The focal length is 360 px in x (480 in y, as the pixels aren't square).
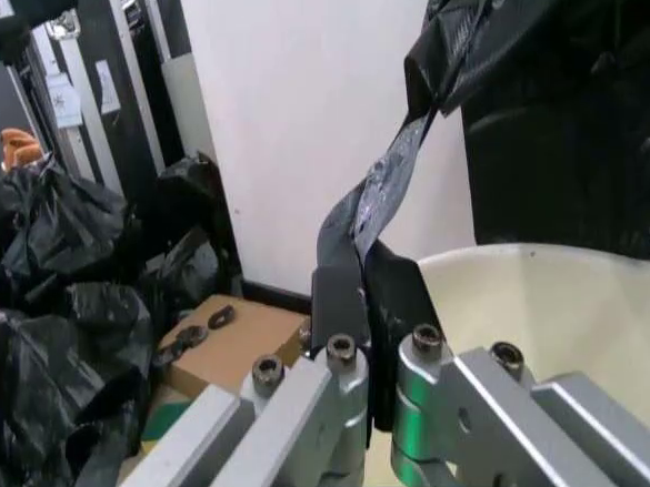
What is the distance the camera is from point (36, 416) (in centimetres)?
59.6

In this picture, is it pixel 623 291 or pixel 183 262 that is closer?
pixel 623 291

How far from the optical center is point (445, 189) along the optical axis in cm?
52.3

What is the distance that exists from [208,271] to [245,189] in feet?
0.652

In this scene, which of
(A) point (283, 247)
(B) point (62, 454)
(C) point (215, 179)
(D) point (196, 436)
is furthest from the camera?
(C) point (215, 179)

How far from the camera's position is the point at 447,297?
307 millimetres

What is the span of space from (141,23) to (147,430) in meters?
1.201

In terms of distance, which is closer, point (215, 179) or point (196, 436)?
point (196, 436)

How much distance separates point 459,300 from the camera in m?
0.309

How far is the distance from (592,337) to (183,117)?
1.139 metres

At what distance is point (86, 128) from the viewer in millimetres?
1009

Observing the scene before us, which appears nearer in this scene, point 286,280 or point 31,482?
point 31,482

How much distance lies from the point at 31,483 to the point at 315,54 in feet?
2.325

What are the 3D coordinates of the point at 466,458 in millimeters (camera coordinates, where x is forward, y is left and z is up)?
(78, -31, -35)

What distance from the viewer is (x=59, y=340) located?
643 mm

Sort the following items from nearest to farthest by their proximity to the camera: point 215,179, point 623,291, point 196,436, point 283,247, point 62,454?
point 196,436 → point 623,291 → point 62,454 → point 283,247 → point 215,179

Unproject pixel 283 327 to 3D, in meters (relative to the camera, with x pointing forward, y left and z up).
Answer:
(0.702, 0.080, -0.123)

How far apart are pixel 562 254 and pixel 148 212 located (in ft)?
3.711

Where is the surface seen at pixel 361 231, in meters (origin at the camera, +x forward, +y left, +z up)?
(0.133, -0.013, 0.003)

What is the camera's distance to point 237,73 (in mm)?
717

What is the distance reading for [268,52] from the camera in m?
0.653

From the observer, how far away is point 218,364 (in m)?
0.661

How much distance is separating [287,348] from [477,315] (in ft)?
1.387
